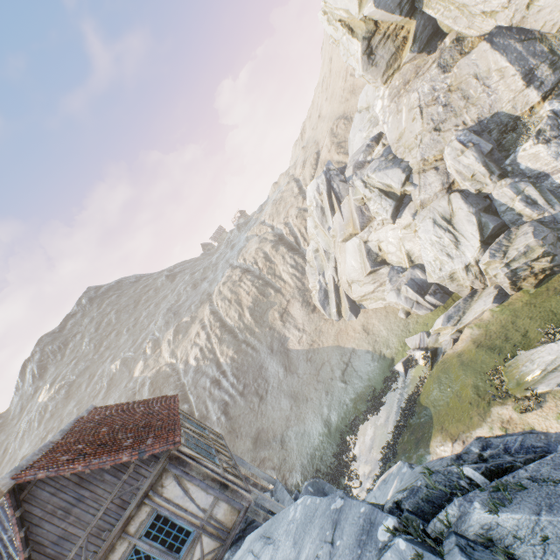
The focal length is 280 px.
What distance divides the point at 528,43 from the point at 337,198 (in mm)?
16991

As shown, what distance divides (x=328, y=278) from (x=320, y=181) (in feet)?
36.2

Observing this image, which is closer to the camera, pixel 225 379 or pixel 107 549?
pixel 107 549

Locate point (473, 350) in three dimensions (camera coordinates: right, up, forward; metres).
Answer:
(10.70, -3.89, 15.45)

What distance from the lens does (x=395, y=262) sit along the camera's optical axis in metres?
24.3

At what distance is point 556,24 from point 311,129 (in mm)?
54707

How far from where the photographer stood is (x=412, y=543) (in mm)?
4098

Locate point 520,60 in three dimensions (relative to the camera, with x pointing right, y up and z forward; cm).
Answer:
(1366, 1247, 1593)

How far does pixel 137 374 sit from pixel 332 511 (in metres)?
57.4

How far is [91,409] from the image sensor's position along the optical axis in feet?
43.0

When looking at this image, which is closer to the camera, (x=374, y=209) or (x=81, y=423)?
(x=81, y=423)

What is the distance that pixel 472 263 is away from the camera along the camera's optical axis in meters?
17.7

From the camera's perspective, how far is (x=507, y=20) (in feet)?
52.7

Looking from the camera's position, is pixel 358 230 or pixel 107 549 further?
pixel 358 230

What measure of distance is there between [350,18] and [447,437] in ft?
97.8

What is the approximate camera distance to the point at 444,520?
13.8 ft

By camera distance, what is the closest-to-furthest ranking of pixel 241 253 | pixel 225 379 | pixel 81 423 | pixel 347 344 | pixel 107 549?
pixel 107 549 < pixel 81 423 < pixel 347 344 < pixel 225 379 < pixel 241 253

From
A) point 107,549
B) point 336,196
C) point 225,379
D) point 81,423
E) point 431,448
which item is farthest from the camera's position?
point 225,379

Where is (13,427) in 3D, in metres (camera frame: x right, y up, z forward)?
(-70.12, -38.80, 73.69)

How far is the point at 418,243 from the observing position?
22438 mm

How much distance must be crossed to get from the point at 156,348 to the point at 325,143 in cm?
5003

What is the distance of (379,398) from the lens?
67.6 feet

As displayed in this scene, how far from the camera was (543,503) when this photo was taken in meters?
3.38
